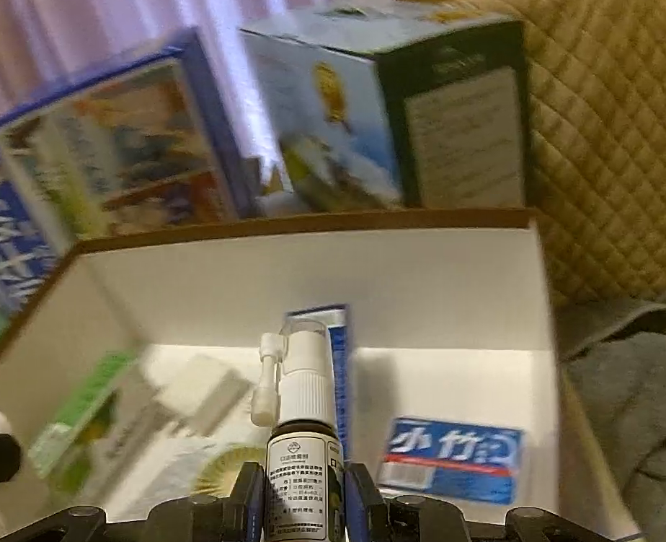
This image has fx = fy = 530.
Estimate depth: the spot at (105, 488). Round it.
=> 34 cm
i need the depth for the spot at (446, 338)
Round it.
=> 37 cm
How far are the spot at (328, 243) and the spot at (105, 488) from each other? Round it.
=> 23 cm
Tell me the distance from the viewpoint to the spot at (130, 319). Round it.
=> 44 cm
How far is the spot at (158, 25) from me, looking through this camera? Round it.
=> 123 cm
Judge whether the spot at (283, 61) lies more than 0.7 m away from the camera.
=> No
